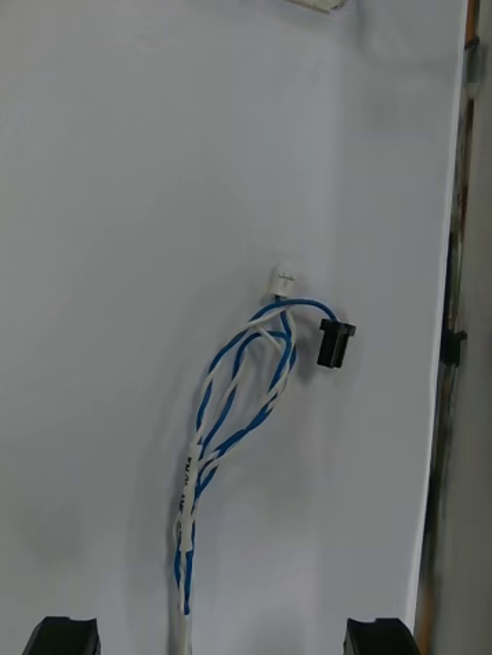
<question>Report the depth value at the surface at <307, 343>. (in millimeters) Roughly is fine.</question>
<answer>127</answer>
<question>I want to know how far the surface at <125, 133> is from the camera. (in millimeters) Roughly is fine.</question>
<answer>119</answer>
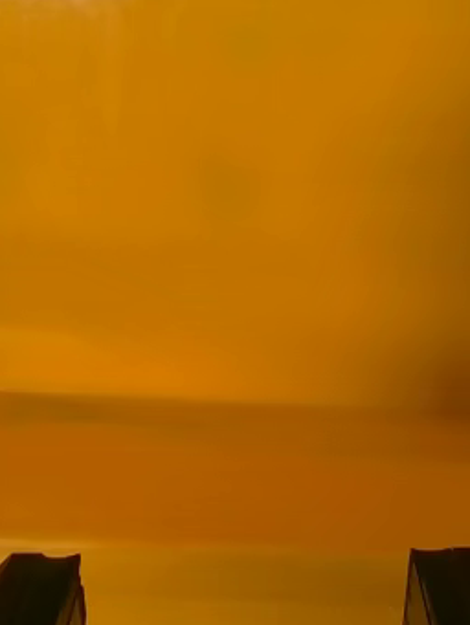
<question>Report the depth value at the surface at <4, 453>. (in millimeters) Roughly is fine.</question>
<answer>217</answer>
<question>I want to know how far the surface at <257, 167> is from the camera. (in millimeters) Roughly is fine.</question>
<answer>213</answer>
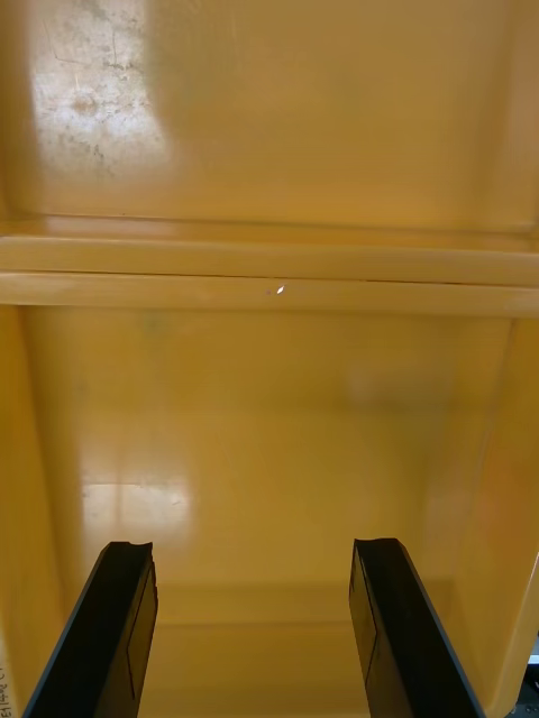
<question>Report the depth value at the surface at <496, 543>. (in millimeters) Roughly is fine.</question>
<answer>296</answer>
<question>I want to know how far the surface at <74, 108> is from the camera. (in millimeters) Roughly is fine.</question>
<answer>226</answer>
